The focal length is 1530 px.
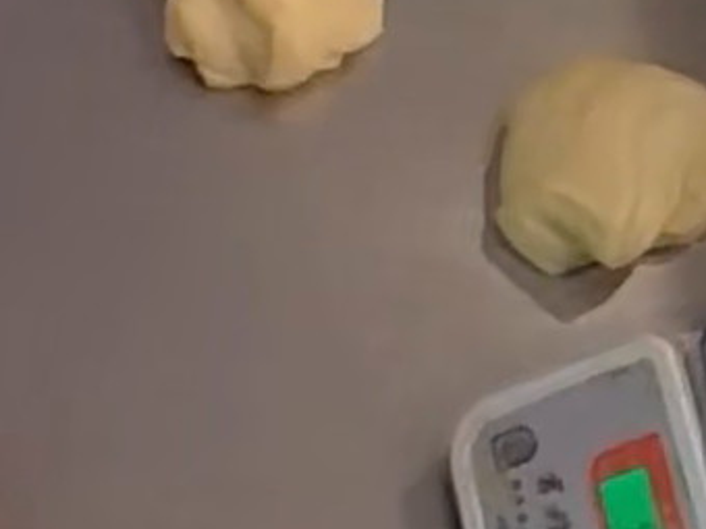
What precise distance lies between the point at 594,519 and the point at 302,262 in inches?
8.36

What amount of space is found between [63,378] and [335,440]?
0.135 metres

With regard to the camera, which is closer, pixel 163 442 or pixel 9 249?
pixel 163 442

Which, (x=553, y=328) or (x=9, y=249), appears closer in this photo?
(x=553, y=328)

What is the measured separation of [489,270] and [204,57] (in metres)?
0.153

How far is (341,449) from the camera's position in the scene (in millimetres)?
633

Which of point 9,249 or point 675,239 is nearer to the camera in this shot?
point 675,239

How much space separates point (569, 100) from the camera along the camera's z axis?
24.16 inches

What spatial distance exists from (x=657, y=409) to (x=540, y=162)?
135mm

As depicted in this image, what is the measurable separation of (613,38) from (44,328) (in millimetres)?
289

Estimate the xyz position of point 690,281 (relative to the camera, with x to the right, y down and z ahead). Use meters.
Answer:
(0.142, 0.007, 0.636)

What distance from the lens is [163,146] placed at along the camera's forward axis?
74.8 cm

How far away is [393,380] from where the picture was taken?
25.09 inches

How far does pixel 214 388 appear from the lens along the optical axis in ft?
2.196

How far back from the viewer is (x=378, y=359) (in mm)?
647

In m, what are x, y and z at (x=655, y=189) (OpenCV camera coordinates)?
(0.123, -0.030, 0.613)

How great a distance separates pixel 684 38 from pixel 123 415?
29.9 centimetres

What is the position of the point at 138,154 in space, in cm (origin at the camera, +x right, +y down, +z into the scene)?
(-10.3, -5.3, 74.8)

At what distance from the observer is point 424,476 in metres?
0.603

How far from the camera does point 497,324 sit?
24.76 inches

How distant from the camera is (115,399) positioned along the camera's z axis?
68.1 centimetres
